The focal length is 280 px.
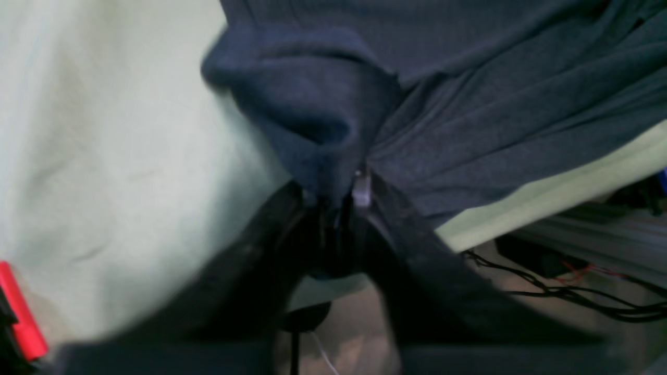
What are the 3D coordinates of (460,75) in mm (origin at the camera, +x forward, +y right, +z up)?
(151, 65, 61)

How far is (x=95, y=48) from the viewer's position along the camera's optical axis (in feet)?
0.490

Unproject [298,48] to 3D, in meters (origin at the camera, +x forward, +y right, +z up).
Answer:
(0.141, -0.020, 0.071)

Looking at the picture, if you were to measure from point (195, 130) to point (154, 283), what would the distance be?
0.095 m

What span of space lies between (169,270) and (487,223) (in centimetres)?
19.4

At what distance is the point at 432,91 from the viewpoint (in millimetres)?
149

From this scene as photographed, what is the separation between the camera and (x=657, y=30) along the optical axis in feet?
0.520

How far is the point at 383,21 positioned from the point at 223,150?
11.4 cm

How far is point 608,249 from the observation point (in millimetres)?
325

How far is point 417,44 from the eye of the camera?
151 mm

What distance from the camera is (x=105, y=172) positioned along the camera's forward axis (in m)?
0.161

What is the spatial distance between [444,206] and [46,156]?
0.729 feet

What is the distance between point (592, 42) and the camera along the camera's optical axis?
156 millimetres

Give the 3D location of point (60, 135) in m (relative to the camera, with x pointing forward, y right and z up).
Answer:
(0.155, -0.155, 0.031)

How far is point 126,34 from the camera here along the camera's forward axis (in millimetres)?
151

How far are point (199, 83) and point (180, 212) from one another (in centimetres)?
7.6

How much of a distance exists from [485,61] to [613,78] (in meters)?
0.077

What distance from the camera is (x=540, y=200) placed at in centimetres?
17.0
